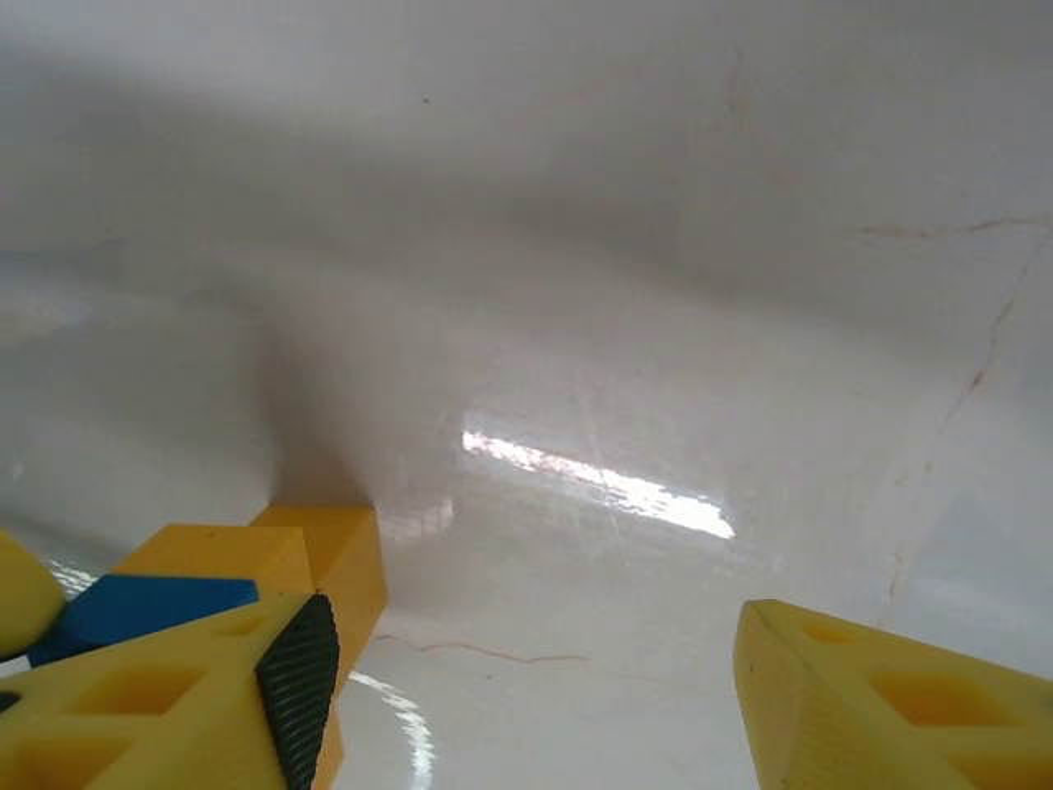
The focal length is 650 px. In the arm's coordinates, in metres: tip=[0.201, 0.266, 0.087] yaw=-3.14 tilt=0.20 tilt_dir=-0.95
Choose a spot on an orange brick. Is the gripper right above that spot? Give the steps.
Orange brick: pixel (269, 558)
Going straight down, the gripper lands at: (565, 441)
Gap right in the image ≈ -0.055 m
Gap up in the image ≈ -0.009 m
Image right, in the arm's axes = (cos(yaw), sin(yaw)) = (cos(-3.14), sin(-3.14)) = (-1.000, -0.002)
Image up, in the arm's axes = (-sin(yaw), cos(yaw)) = (0.002, -1.000)
Move = gap right * image right + gap up * image up = -0.055 * (-1.000, -0.002) + (-0.009) * (0.002, -1.000) = (0.055, 0.009) m
Target = tip + move = (0.201, 0.266) + (0.055, 0.009) = (0.256, 0.275) m
Length of the move = sqrt(0.055^2 + 0.009^2) = 0.056 m
Lined up (within 0.02 m)? 0.056 >= 0.02, so no
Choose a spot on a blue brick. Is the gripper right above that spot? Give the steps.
Blue brick: pixel (122, 608)
Going straight down, the gripper lands at: (565, 441)
Gap right in the image ≈ -0.072 m
Gap up in the image ≈ -0.008 m
Image right, in the arm's axes = (cos(yaw), sin(yaw)) = (cos(-3.14), sin(-3.14)) = (-1.000, -0.002)
Image up, in the arm's axes = (-sin(yaw), cos(yaw)) = (0.002, -1.000)
Move = gap right * image right + gap up * image up = -0.072 * (-1.000, -0.002) + (-0.008) * (0.002, -1.000) = (0.072, 0.008) m
Target = tip + move = (0.201, 0.266) + (0.072, 0.008) = (0.273, 0.274) m
Length of the move = sqrt(0.072^2 + 0.008^2) = 0.072 m
Lined up (within 0.02 m)? 0.072 >= 0.02, so no
